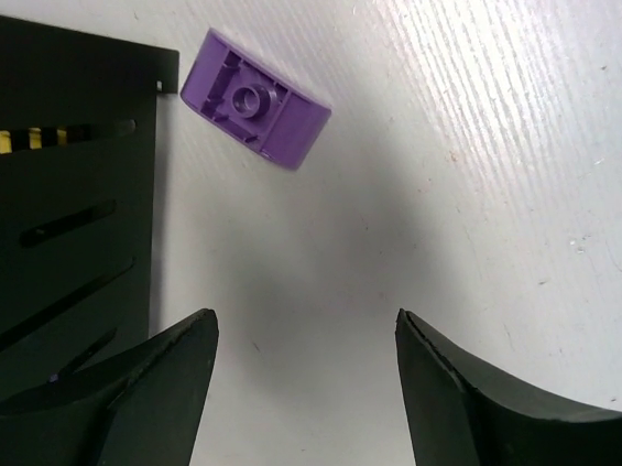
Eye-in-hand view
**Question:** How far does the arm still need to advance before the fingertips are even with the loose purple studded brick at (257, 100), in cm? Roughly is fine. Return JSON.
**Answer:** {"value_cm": 9}

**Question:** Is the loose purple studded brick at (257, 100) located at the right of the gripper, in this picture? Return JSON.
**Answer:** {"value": false}

